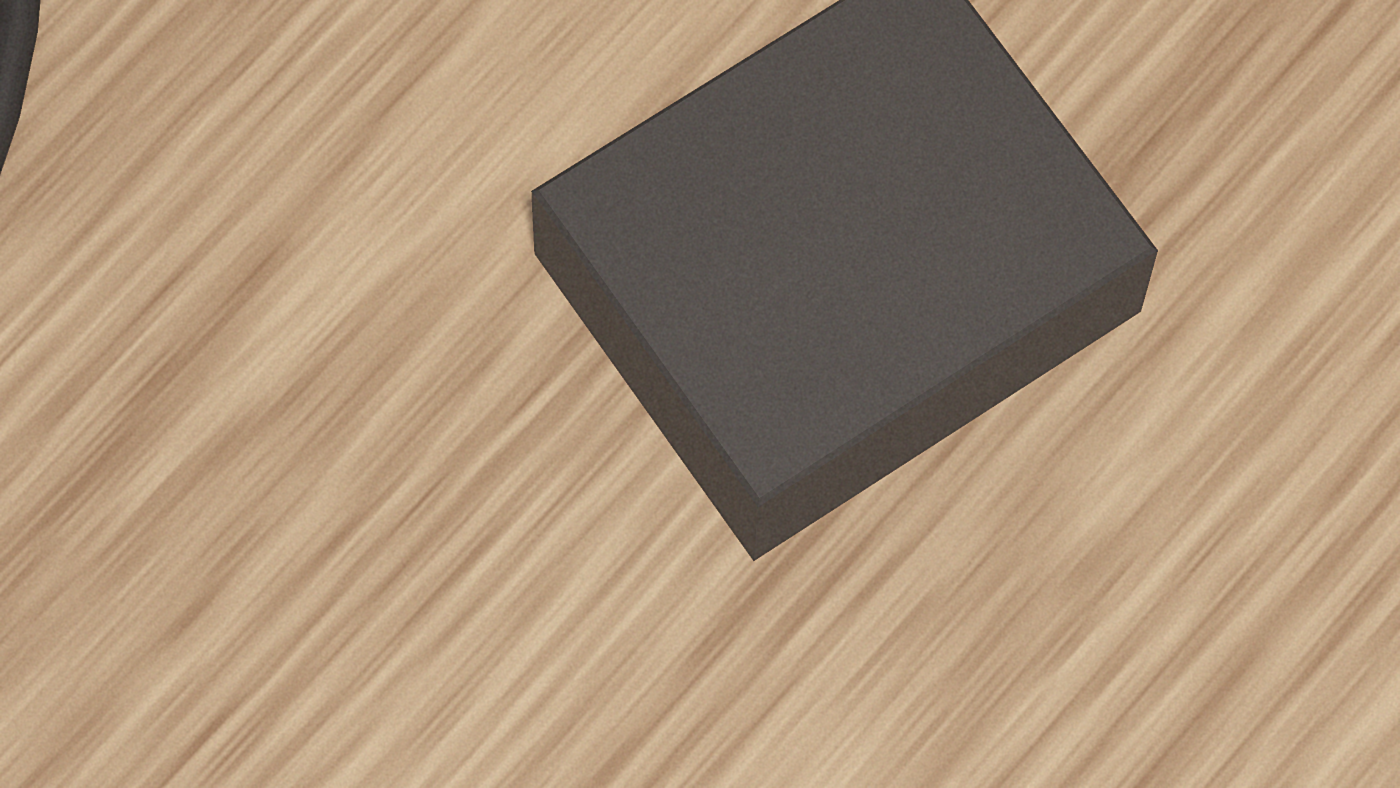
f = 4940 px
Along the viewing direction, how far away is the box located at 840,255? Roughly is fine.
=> 716mm
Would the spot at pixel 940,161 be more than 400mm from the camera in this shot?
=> yes
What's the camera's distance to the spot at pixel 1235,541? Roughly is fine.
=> 731mm
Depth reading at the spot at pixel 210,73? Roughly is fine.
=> 754mm
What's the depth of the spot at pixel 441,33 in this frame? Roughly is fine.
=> 757mm
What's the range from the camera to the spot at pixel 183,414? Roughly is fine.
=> 735mm
